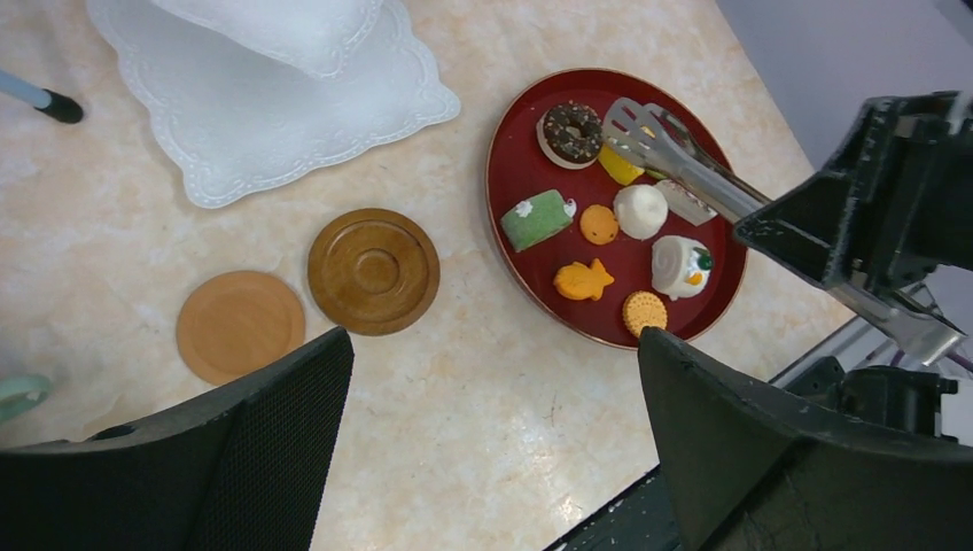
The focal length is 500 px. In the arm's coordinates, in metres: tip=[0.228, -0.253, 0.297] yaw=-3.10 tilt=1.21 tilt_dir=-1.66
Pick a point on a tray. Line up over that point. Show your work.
Tray: at (516, 149)
Going straight down, the gripper lands at: (385, 401)
Gap right in the picture: about 0.111 m
Gap up in the picture: about 0.248 m
Picture right, in the arm's axes = (cos(yaw), sin(yaw)) = (cos(-3.10), sin(-3.10)) = (-0.999, -0.042)
Picture up, in the arm's axes = (-sin(yaw), cos(yaw)) = (0.042, -0.999)
Move = gap right * picture right + gap up * picture up = 0.111 * (-0.999, -0.042) + 0.248 * (0.042, -0.999) = (-0.100, -0.252) m
New position = tip + move = (0.228, -0.253) + (-0.100, -0.252) = (0.128, -0.505) m
Distance to move = sqrt((-0.100)^2 + (-0.252)^2) = 0.271 m
Lined up before the move (within 0.02 m)? 0.271 >= 0.02, so no
